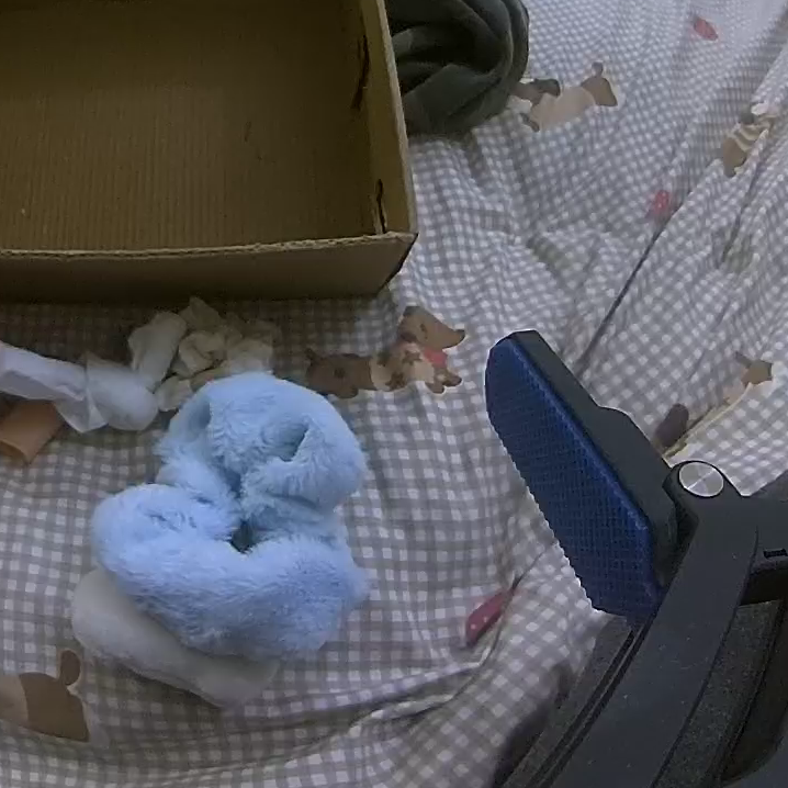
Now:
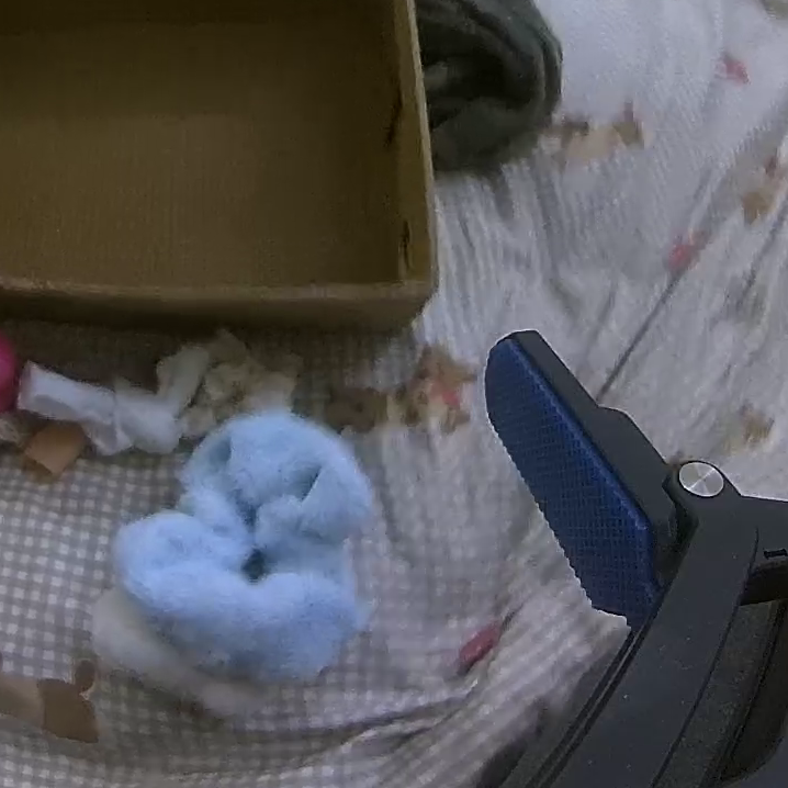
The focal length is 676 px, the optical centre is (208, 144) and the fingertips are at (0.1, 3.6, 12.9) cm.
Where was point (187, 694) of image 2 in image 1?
[179, 679]
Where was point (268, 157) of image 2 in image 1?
[236, 126]
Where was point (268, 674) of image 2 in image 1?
[265, 650]
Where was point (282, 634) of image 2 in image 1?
[277, 605]
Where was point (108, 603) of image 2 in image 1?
[88, 586]
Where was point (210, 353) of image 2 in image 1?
[183, 321]
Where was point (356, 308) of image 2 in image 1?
[333, 265]
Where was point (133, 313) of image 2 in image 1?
[102, 285]
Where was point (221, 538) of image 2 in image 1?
[205, 509]
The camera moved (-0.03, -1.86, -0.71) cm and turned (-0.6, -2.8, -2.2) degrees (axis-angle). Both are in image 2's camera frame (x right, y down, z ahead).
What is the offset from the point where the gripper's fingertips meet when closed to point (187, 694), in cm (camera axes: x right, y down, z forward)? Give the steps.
Match in image 1: (179, 679)
Lens distortion: too large to triangulate
Depth ≈ 15.5 cm
Right of the camera ≈ -0.6 cm
Down from the camera ≈ 16.7 cm
From the fingertips = (right, down, depth) - fingertips = (-0.6, 16.7, 15.5) - (0.1, 3.6, 12.9) = (-0.7, 13.1, 2.6) cm
Between the fingers? no
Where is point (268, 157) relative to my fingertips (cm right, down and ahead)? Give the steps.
Match in image 1: (236, 126)
Lens distortion: small
Corrected for the turn = (236, 126) rotated by (0.6, 2.8, 2.2) degrees = (270, 121)
Parallax in y = 121 - 157 = -36 px
Pixels from centre = 121 - 144 = -23 px
Depth = (focal length · move down - pixels from centre · move ahead) / parallax = (676 · (-1.86) - (-23) · (-0.71)) / (-36) = (-1257.36 - 16.33) / (-36) = -1273.69 / (-36) = 35.4 cm
Right of the camera = (x - centre x) · depth / focal length = (268 - 208) · 35.4 / 676 = 3.1 cm
Down from the camera = (y - centre y) · depth / focal length = (157 - 144) · 35.4 / 676 = 0.7 cm
From the fingertips = (right, down, depth) - fingertips = (3.1, 0.7, 35.4) - (0.1, 3.6, 12.9) = (3.0, -2.9, 22.5) cm
Between the fingers? no
